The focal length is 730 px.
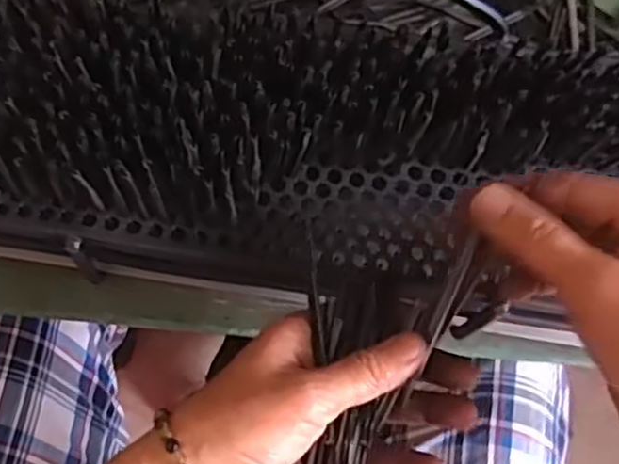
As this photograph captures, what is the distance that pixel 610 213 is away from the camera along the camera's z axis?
0.30 m

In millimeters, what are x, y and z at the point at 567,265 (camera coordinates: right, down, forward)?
(94, 12, 289)

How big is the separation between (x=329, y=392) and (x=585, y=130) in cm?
17.8

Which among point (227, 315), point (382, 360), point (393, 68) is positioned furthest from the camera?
point (227, 315)

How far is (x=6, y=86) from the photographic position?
33.9cm

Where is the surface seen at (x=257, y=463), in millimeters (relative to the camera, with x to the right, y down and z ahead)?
(-22, 92, 290)

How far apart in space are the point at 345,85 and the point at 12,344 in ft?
1.01

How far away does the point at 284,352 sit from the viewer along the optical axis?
320 mm

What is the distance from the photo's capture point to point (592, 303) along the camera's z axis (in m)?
0.28

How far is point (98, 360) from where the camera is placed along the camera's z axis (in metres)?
0.53

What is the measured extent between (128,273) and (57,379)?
0.401 ft

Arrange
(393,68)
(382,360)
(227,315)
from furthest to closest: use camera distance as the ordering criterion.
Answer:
(227,315)
(393,68)
(382,360)

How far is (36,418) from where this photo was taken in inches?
18.89

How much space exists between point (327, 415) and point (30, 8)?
24.7 cm

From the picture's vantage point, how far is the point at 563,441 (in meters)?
0.53

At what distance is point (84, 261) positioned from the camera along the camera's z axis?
391mm

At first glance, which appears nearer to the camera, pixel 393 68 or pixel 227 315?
pixel 393 68

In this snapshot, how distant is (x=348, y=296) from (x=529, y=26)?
0.27 m

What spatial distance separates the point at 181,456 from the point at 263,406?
1.52 inches

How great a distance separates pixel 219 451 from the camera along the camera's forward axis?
0.946ft

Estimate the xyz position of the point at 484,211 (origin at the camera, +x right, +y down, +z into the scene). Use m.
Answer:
(0.069, -0.009, 0.310)
